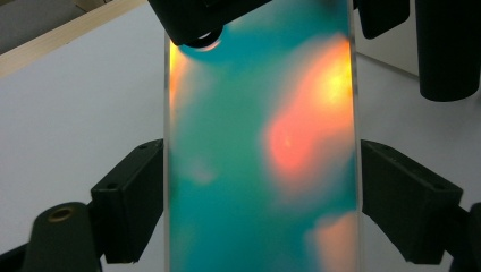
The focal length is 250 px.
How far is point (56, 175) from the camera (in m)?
0.203
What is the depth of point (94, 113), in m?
0.241
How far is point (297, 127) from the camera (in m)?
0.080
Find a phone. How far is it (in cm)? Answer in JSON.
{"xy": [261, 158], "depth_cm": 7.9}
